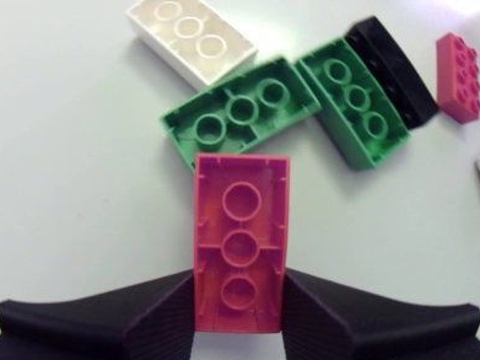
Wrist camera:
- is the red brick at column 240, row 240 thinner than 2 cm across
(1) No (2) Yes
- 1
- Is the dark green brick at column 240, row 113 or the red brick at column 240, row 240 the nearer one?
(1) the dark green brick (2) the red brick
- 2
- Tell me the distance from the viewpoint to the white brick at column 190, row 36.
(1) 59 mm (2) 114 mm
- 2
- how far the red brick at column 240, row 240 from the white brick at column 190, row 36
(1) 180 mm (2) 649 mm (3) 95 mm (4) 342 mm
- 3
